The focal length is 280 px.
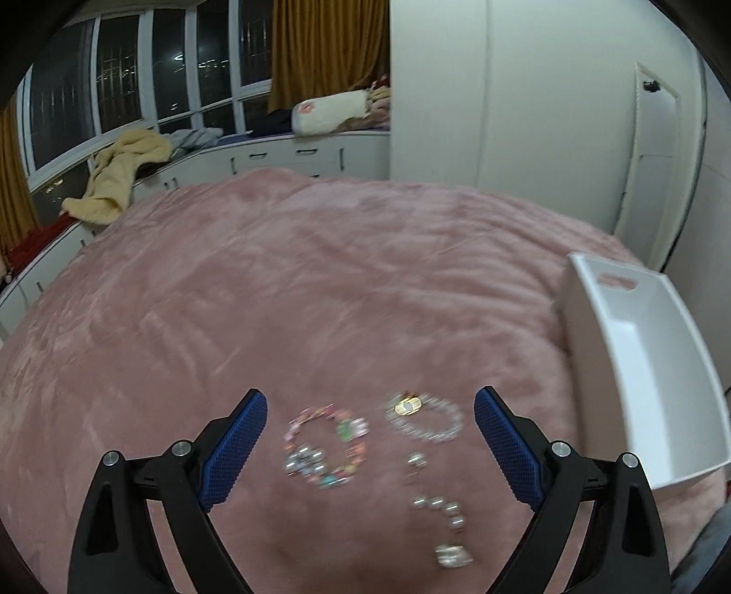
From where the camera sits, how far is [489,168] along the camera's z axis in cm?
106.9

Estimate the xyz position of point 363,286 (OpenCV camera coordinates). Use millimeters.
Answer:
(-6, -39, 378)

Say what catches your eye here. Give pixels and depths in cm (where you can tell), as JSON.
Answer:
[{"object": "pearl bracelet", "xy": [425, 418]}, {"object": "bed", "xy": [320, 274], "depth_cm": 39.5}, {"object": "colourful bracelet", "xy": [327, 446]}]

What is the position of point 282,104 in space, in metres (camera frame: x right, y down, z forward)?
(-0.657, -1.605, 1.628)

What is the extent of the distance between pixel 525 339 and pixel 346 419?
0.747 feet

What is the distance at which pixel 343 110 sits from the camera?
3.955 ft

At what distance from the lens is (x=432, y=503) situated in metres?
0.189

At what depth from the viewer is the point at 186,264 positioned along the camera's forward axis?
395 mm

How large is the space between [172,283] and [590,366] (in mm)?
564

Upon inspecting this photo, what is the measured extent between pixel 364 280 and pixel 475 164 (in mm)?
975

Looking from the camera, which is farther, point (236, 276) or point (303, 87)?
point (303, 87)

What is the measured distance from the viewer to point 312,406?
0.253 metres

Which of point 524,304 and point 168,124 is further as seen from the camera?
point 168,124

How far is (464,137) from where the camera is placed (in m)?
0.939

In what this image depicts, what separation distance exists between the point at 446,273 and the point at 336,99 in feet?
4.571

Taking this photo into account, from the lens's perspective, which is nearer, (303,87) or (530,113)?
(530,113)

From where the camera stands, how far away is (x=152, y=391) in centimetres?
23.6

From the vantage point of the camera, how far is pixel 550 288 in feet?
1.199
